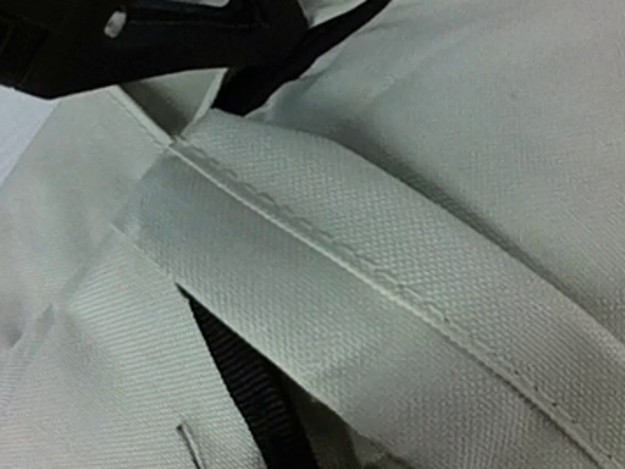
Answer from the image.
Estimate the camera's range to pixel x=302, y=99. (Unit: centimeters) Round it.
15 cm
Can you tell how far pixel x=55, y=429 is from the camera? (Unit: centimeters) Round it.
14 cm
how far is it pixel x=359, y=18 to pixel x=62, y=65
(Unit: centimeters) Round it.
9 cm
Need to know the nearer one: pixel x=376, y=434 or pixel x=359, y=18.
Pixel x=376, y=434
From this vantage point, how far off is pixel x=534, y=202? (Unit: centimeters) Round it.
12 cm
